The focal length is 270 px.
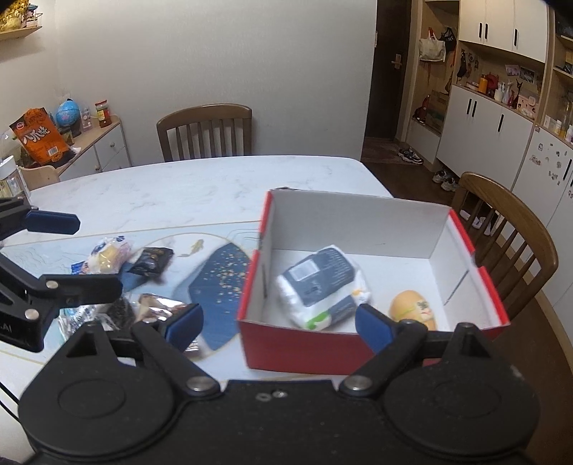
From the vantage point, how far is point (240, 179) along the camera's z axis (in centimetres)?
60.4

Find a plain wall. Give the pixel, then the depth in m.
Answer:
[215,72], 1.024 m

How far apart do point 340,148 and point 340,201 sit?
1.132m

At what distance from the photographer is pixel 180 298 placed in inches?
13.97

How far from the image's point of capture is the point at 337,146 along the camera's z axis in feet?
4.449

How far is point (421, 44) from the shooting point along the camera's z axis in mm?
1931

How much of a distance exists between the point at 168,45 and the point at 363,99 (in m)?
1.003

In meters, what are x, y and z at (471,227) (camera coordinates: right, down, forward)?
(1.489, -0.135, 1.693)

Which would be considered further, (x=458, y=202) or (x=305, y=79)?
(x=305, y=79)

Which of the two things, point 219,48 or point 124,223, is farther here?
point 219,48

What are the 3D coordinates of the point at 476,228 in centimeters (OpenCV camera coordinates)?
(153.3, -13.0, 168.7)

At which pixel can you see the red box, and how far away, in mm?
[358,354], 229 mm

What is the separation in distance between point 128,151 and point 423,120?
276.7cm

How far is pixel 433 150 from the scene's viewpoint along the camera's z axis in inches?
89.98

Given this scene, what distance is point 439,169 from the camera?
2328 mm

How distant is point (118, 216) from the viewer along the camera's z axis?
1.646 ft

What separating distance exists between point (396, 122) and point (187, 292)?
3.265m

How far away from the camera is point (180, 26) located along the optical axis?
83.4 centimetres

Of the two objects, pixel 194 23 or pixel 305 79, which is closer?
pixel 194 23
